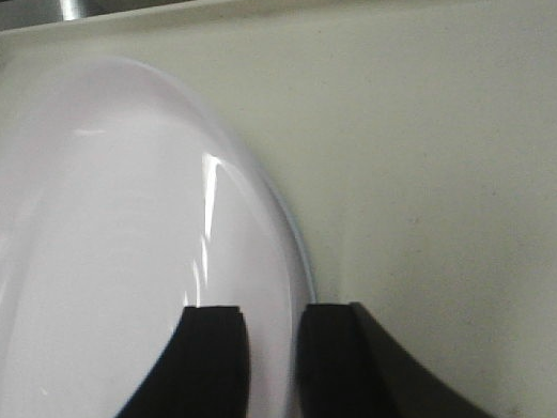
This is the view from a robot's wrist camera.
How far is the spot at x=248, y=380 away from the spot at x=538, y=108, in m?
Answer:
0.125 m
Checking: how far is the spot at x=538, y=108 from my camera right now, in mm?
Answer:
About 162 mm.
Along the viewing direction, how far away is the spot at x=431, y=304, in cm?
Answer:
Its depth is about 16.0 cm.
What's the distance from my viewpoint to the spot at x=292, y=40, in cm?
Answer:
It's about 21.5 cm away.
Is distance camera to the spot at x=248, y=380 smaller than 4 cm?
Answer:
No
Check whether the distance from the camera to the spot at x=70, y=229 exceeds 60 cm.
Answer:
No
